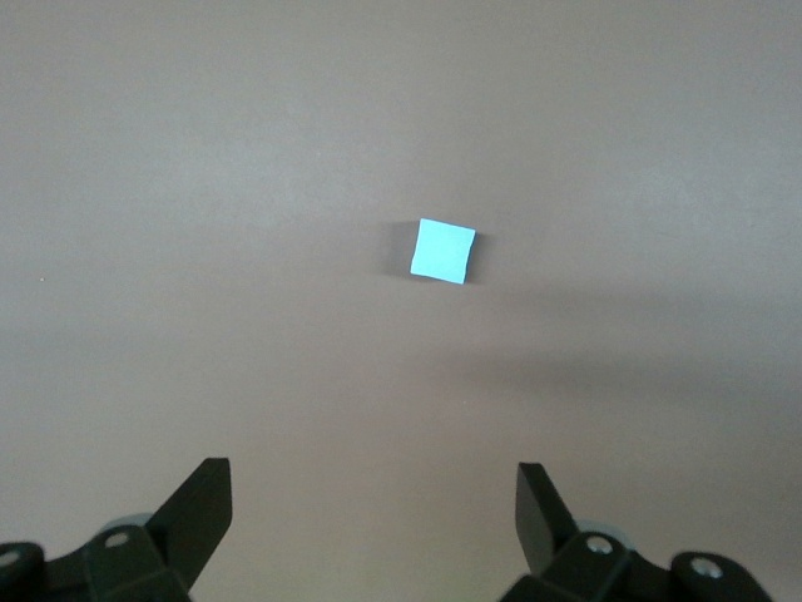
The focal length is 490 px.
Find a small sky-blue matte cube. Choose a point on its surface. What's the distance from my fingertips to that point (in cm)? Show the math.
Where the fingertips would meet: pixel (374, 490), depth ~ 16.4 cm
Small sky-blue matte cube: pixel (444, 243), depth ~ 52.4 cm
Forward = object depth - fingertip depth = 52.4 - 16.4 = 36.0 cm
Right of the fingertips ~ 5.3 cm
Down from the fingertips ~ -12.9 cm
Straight-line distance = sqrt(forward**2 + right**2 + down**2) = sqrt(36.0**2 + 5.3**2 + (-12.9)**2) = 38.6 cm
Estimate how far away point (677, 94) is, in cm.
54.6
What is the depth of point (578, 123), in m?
0.555
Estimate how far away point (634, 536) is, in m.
0.628
